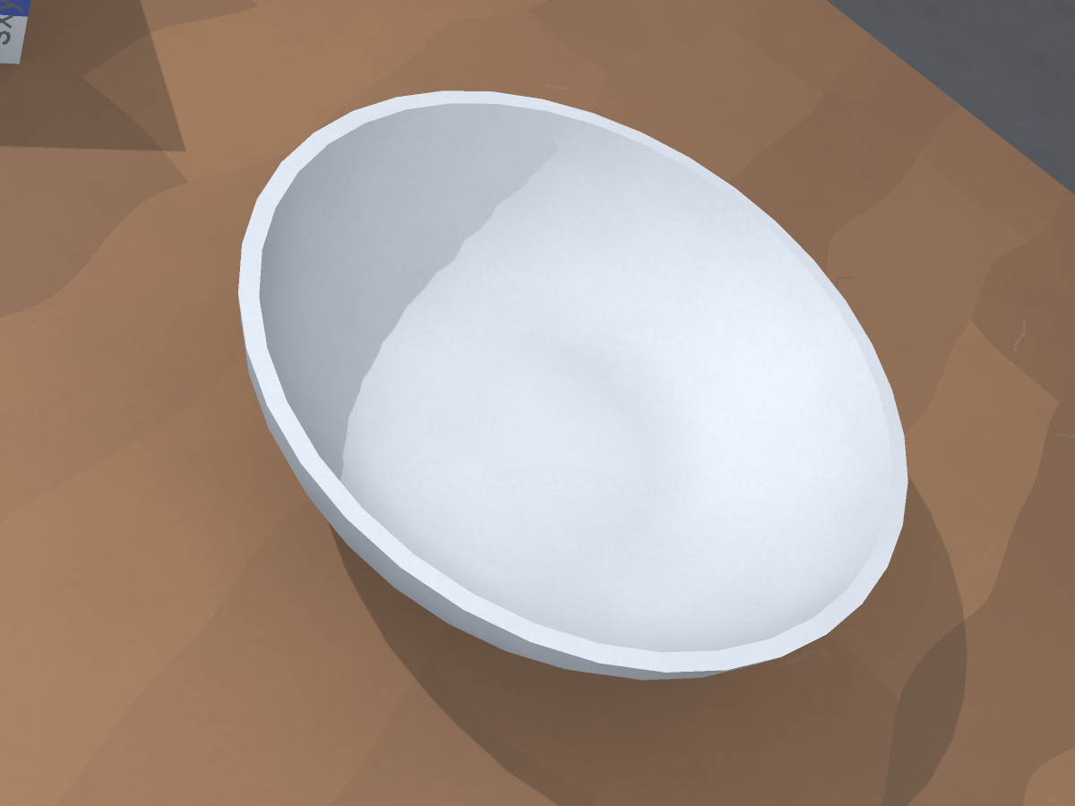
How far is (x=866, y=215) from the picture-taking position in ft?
1.10

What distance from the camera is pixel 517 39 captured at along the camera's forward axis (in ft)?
1.07

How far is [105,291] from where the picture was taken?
241 mm

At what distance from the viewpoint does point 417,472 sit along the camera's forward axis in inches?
9.39

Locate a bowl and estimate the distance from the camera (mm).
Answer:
(569, 387), 263 mm

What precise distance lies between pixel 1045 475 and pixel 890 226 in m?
0.07

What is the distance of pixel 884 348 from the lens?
0.31 m

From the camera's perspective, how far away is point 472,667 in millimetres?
226

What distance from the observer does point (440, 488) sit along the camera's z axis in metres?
0.24

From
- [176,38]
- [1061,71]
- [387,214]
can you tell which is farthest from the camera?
[1061,71]

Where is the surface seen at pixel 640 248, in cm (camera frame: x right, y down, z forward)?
(1.9, -2.8, 27.6)

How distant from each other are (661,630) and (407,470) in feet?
0.15

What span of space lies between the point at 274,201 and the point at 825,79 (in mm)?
183

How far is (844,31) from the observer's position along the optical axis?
382 mm

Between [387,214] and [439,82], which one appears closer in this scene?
[387,214]

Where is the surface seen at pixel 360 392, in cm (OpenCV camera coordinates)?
(-2.9, -0.2, 24.3)

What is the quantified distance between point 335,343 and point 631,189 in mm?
65

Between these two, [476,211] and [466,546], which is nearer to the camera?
[466,546]
